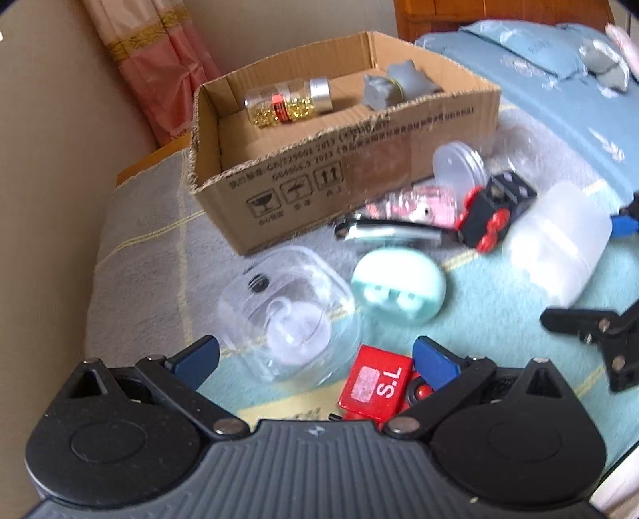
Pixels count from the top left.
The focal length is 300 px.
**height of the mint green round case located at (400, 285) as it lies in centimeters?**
2.2 cm

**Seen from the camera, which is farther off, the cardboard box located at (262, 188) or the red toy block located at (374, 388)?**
The cardboard box

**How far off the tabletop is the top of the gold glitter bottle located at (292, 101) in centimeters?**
5.2 cm

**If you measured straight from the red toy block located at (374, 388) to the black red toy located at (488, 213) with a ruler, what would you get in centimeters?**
12.3 cm

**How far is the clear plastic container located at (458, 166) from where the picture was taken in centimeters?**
18.4 cm

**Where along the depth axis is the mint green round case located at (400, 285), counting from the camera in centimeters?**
17.1 cm

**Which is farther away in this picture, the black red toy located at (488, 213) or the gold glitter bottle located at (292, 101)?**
The gold glitter bottle

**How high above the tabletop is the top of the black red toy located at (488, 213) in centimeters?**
5.2 cm

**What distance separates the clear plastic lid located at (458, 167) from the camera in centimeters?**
18.5 cm

